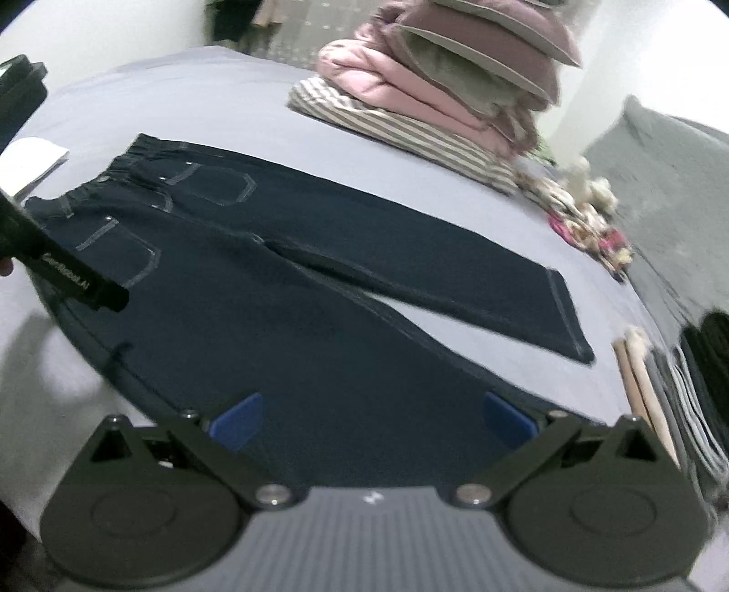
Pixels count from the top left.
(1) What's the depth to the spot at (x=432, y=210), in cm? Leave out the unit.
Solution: 57.3
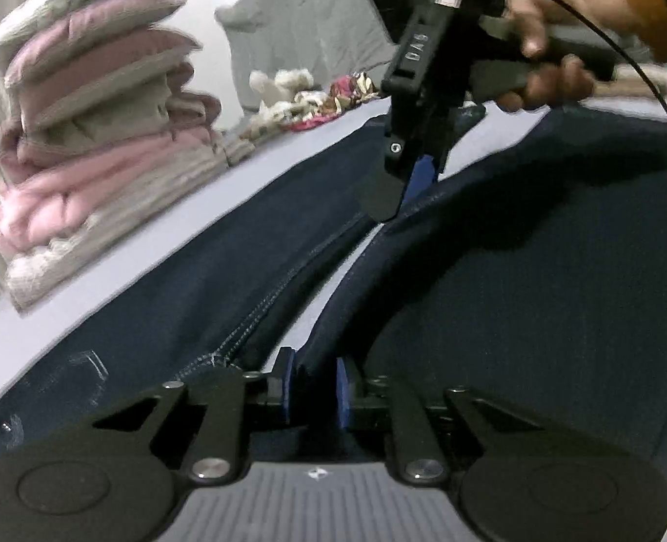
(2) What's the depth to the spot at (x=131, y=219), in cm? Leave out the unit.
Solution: 64.4
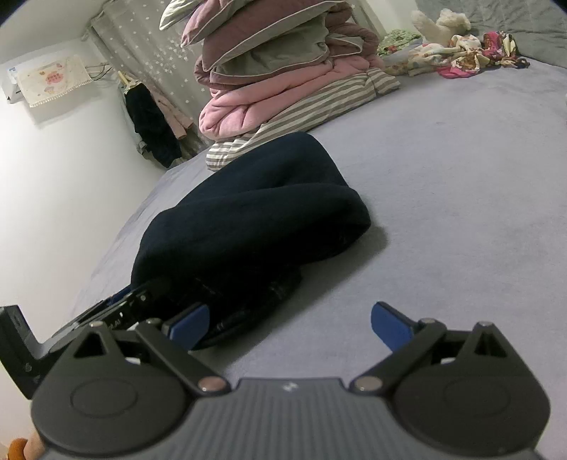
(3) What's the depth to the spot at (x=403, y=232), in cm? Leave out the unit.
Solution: 25.8
